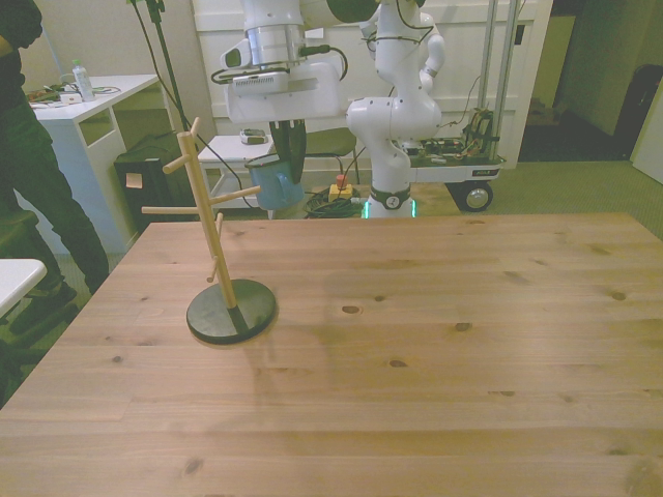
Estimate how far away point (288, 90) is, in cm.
59.1
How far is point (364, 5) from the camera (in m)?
0.57
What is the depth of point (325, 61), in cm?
55.2
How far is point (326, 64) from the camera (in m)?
0.55
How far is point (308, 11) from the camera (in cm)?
59.9
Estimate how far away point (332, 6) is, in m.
0.58
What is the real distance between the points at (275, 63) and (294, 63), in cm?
2.8
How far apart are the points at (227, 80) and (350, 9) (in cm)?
21.0
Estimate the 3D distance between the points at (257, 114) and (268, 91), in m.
0.04
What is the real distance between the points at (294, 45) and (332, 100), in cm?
9.2
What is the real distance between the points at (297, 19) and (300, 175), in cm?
22.5
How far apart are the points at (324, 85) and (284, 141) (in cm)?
11.3
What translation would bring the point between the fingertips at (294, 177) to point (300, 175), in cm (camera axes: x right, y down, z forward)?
1.0, -0.3, -0.2
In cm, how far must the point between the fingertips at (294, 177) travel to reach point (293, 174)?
1.5
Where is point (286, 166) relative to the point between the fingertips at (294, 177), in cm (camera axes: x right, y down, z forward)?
-1.2, -1.6, -1.5
